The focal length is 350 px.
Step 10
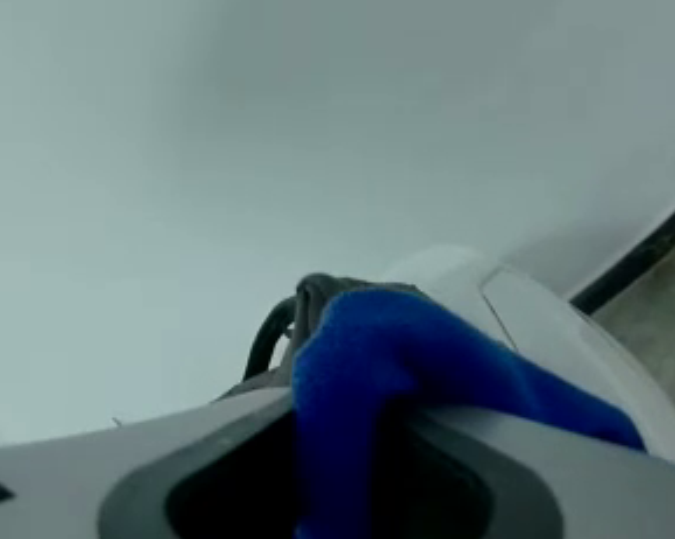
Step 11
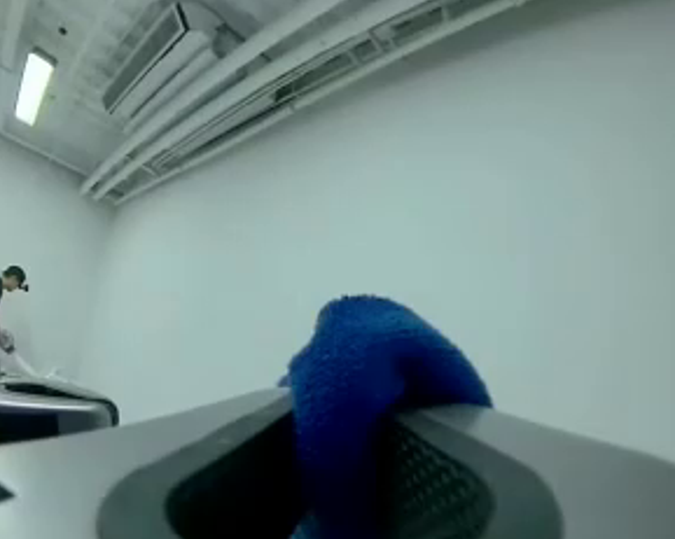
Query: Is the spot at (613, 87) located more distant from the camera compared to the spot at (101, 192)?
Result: no
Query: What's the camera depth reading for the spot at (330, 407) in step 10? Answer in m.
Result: ~0.087 meters
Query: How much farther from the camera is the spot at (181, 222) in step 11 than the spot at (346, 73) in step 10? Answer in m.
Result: 2.164 meters
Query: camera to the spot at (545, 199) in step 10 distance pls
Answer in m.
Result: ~0.558 meters
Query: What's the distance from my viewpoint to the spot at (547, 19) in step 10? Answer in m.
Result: ~0.375 meters
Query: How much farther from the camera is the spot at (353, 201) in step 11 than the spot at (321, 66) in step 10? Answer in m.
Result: 1.045 meters
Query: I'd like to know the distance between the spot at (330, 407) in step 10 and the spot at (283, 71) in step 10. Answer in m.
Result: ~0.483 meters
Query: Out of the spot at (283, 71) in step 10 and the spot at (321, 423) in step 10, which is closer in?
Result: the spot at (321, 423) in step 10
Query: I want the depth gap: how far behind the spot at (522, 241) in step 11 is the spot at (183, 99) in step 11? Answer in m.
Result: ~0.897 meters
